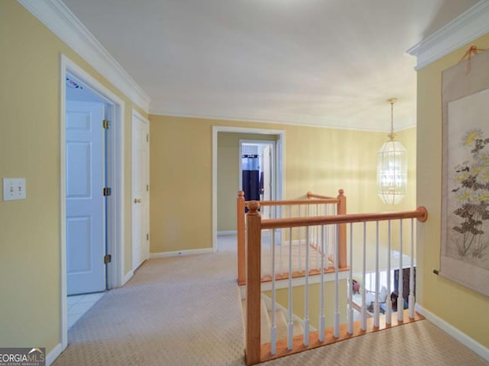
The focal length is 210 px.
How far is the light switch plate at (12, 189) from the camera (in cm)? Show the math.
Endpoints: (2, 189), (26, 189)
Real span ≈ 12.1 cm
Span in pixels = 26 - 2 = 24 px
Depth = focal length × real span / span in pixels = 210 × 12.1 / 24 = 105.9 cm
